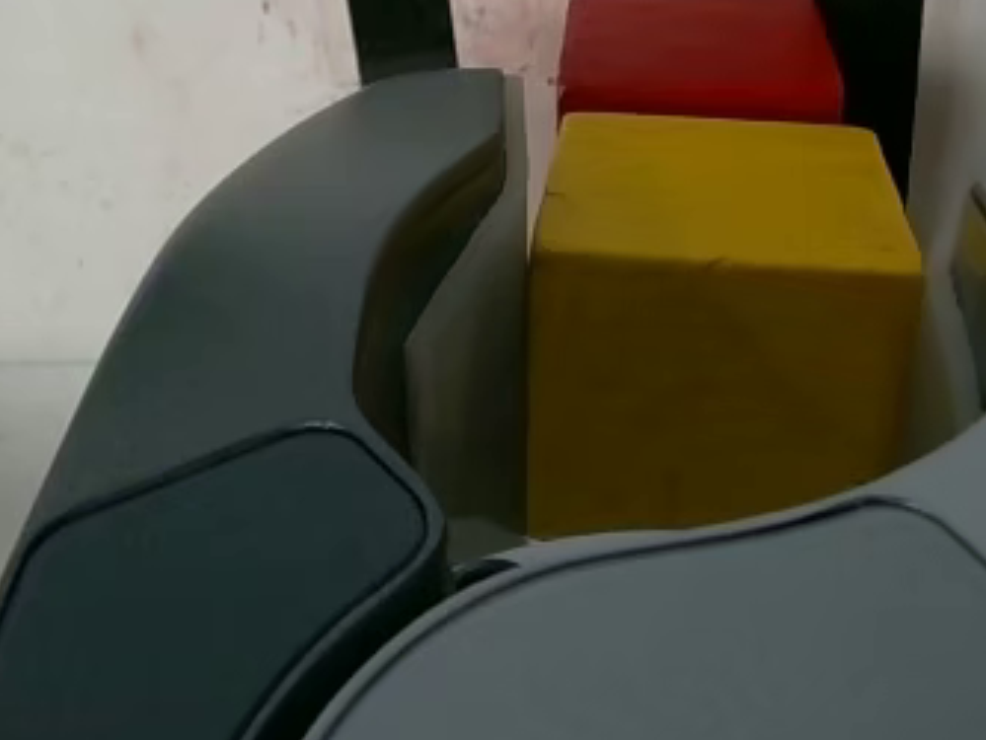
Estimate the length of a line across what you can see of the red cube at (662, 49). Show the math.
True size ≈ 3.9 cm
Opposite edges: (565, 46), (834, 55)
Apparent size = √((834 − 565)² + (55 − 46)²) = 269 px
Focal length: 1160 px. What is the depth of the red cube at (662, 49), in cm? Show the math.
Depth = focal length × true size ÷ apparent size = 1160 × 3.9 ÷ 269 = 16.8 cm
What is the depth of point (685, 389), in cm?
11.6
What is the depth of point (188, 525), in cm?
7.0
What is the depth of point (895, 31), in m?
0.196
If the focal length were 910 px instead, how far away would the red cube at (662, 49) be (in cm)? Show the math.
Depth = focal length × true size ÷ apparent size = 910 × 3.9 ÷ 269 = 13.2 cm
